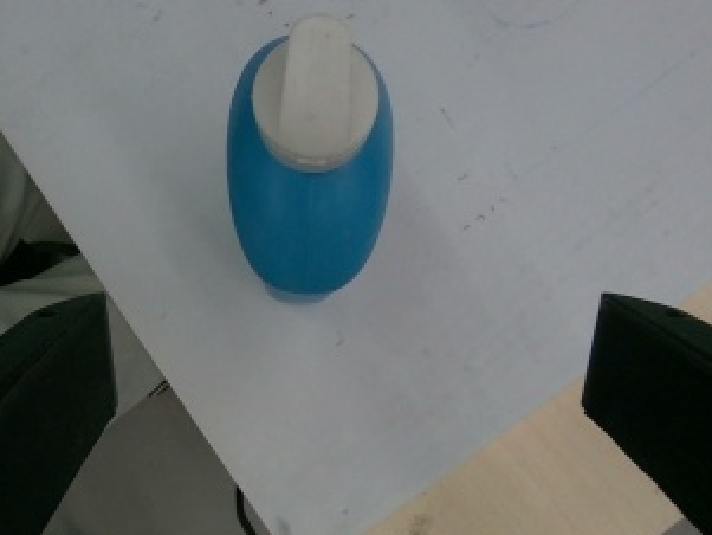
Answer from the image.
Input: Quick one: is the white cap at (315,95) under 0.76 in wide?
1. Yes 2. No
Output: 2
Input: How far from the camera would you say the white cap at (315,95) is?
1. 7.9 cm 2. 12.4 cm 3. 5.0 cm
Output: 2
